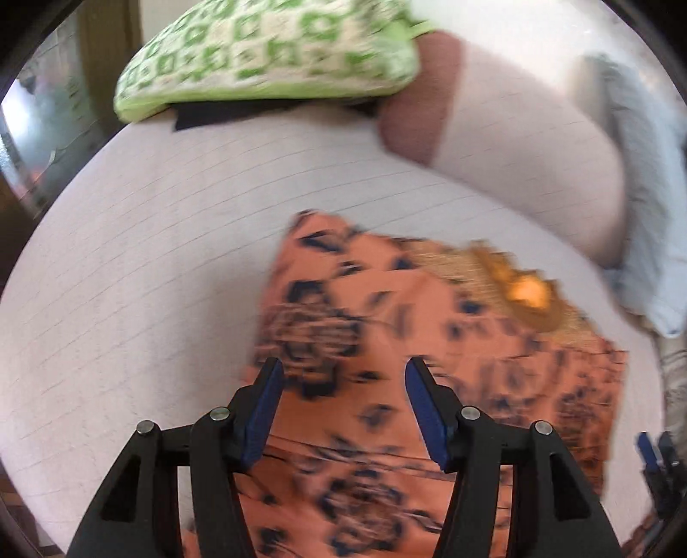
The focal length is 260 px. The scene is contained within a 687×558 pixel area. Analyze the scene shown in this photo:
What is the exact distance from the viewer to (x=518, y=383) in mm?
167

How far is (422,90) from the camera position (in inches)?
11.74

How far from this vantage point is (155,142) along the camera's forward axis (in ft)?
0.81

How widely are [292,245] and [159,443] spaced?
162mm

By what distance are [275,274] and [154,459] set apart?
0.15 meters

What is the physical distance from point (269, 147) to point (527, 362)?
0.33 metres

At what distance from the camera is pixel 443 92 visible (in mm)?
294

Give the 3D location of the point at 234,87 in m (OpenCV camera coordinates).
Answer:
(-0.133, -0.255, 0.229)

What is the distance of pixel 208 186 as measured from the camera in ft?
0.70

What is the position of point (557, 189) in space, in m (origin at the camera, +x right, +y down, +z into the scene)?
(0.373, -0.182, 0.315)

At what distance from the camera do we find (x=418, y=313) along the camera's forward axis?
0.18 metres

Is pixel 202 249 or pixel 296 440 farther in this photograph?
pixel 202 249

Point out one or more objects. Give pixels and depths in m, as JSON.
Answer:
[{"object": "pale striped bedsheet", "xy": [150, 258], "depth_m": 0.173}]

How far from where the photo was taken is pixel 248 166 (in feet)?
0.76

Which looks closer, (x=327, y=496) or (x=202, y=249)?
(x=327, y=496)

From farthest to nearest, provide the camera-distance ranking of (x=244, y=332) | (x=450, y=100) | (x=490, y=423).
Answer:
(x=450, y=100) > (x=244, y=332) > (x=490, y=423)

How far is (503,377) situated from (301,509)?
0.17m

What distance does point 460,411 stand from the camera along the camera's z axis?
0.240ft
